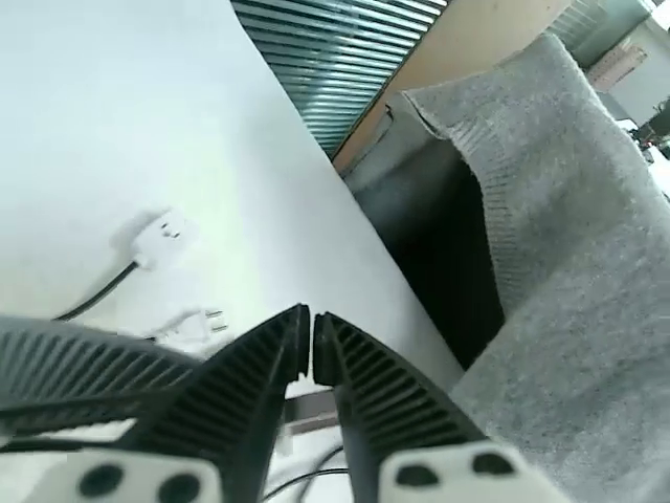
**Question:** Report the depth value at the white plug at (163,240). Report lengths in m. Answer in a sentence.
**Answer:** The white plug at (163,240) sits 0.386 metres from the camera.

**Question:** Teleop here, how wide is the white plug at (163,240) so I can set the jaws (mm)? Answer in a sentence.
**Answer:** In reality, the white plug at (163,240) is 34 millimetres wide.

